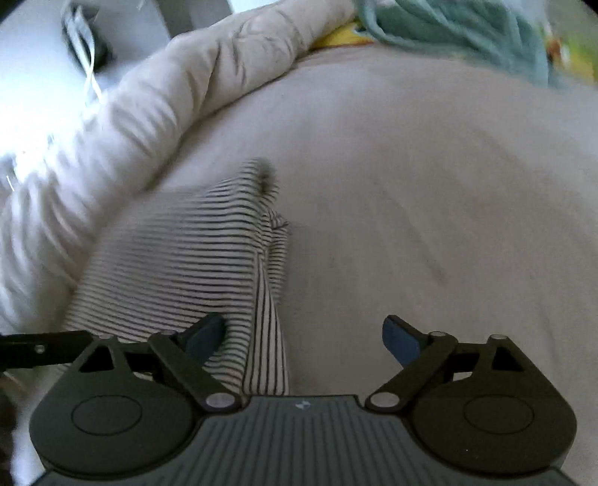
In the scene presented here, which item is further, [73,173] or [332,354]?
[73,173]

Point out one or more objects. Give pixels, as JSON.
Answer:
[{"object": "striped garment", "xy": [179, 262]}]

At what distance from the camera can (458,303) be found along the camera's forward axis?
0.504 feet

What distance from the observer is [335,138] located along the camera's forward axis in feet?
0.959

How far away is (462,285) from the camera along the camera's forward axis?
6.28 inches

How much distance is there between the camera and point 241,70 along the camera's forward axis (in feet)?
1.393

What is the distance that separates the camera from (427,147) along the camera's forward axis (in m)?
0.249

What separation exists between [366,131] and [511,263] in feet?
0.690

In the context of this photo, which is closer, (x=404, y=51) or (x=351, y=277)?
(x=351, y=277)

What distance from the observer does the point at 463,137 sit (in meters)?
0.248

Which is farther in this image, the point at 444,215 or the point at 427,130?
the point at 427,130

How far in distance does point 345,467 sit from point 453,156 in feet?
0.901

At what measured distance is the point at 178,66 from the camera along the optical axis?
33.0 centimetres

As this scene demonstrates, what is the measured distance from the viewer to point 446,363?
0.073m

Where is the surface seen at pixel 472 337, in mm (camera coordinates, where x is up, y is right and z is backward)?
(-48, 99, -138)

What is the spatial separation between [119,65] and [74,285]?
7.419ft

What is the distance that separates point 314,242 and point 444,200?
0.112 meters

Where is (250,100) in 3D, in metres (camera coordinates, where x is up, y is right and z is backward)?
(0.285, -0.097, -0.448)
